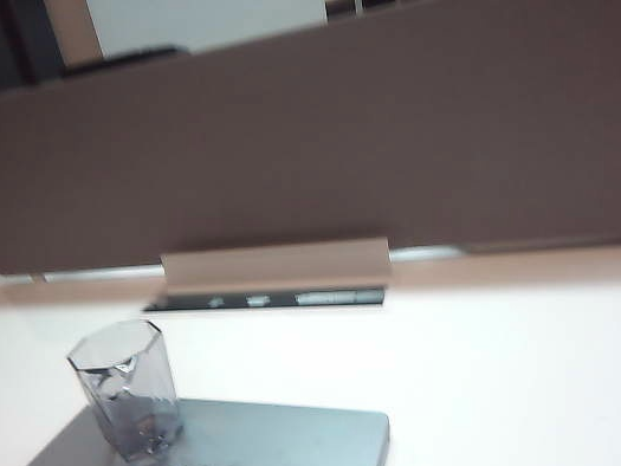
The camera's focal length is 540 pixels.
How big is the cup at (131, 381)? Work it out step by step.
Actual size ≈ 12.5 cm
Edge pixels: (106, 328), (164, 451)
Size in pixels = sqrt((164 - 106)^2 + (451 - 328)^2) = 136 px
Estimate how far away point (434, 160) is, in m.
0.71
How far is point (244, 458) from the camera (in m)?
0.46
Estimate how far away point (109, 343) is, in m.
0.49
